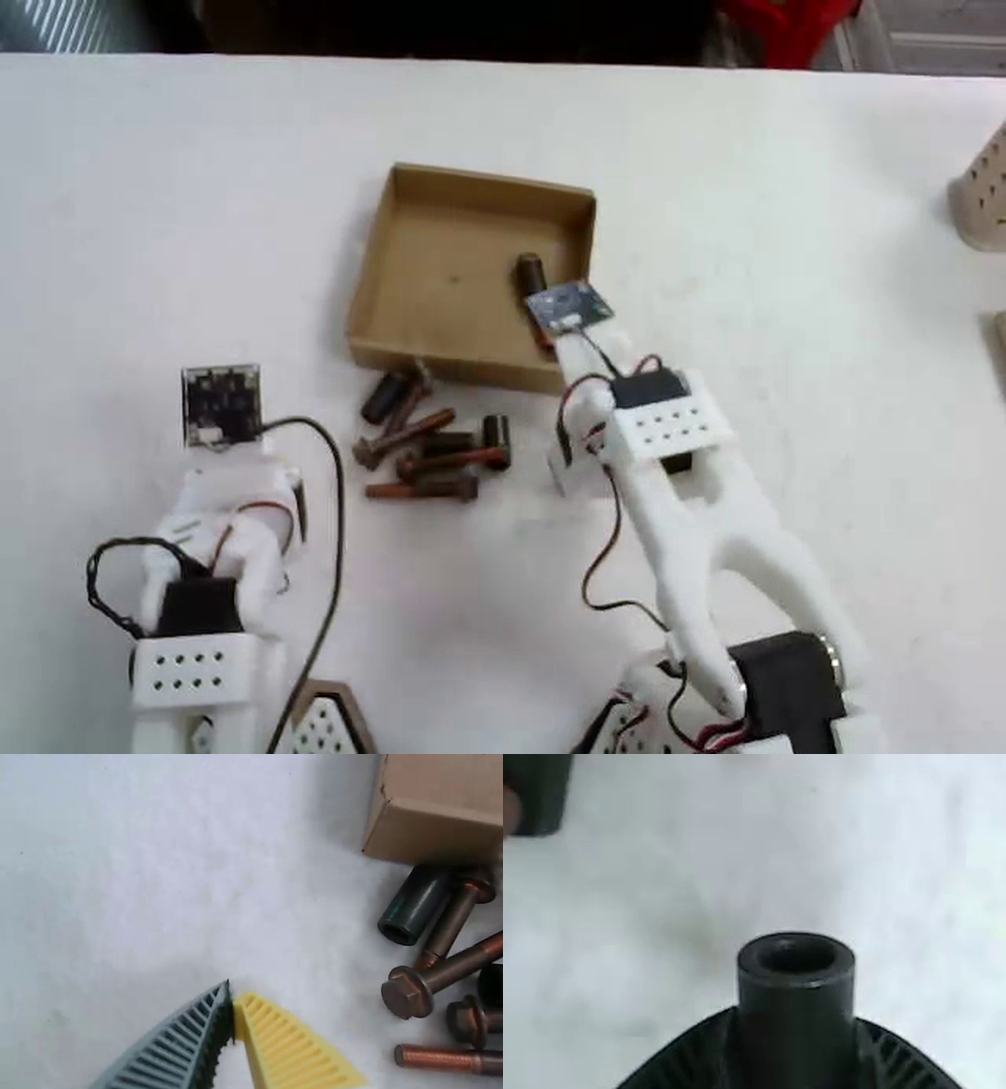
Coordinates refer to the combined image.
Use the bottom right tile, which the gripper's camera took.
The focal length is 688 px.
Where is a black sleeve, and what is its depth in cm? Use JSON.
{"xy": [797, 1057], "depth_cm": 11.3}
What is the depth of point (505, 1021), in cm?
14.2
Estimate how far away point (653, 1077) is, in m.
0.109
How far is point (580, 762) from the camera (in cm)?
12.5
